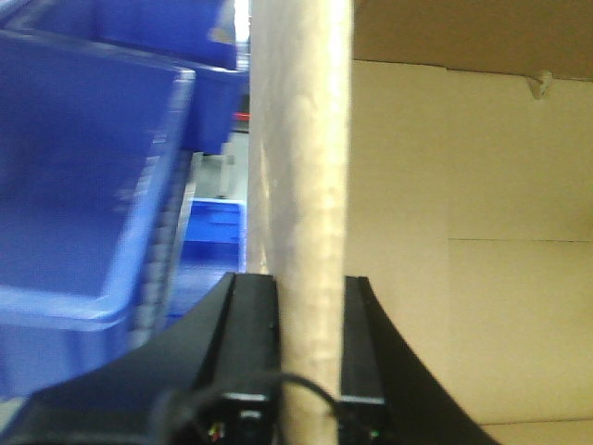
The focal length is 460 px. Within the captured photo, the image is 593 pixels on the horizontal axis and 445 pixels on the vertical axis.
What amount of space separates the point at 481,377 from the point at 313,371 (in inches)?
11.57

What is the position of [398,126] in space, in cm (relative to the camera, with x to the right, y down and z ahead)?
(8.1, -5.3, 32.6)

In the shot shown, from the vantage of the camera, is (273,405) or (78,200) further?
(78,200)

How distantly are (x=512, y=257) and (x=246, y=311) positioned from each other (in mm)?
305

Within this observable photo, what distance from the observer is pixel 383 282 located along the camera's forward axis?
31.0 cm

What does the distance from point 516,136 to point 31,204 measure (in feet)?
1.910

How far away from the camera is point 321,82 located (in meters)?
0.082

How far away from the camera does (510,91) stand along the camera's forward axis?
35.3 centimetres

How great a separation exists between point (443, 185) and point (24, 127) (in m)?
0.613

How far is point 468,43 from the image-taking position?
1.010ft

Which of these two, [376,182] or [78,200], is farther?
[78,200]

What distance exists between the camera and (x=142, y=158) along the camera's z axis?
29.31 inches

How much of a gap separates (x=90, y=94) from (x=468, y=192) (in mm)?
552

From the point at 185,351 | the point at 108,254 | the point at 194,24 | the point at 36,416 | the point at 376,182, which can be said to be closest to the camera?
the point at 36,416

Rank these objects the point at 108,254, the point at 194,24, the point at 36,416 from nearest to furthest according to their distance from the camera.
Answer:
the point at 36,416, the point at 108,254, the point at 194,24

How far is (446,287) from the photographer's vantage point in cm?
32.7

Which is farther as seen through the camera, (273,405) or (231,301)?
(231,301)

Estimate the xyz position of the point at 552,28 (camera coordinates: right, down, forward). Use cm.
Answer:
(17.0, -10.9, 29.3)

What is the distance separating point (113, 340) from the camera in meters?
0.367

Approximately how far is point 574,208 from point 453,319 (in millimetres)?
134

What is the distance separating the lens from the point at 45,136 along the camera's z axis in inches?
27.75

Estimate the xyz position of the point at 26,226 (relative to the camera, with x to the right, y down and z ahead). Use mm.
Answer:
(-328, 33, 586)

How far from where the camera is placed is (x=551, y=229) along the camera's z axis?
1.156ft
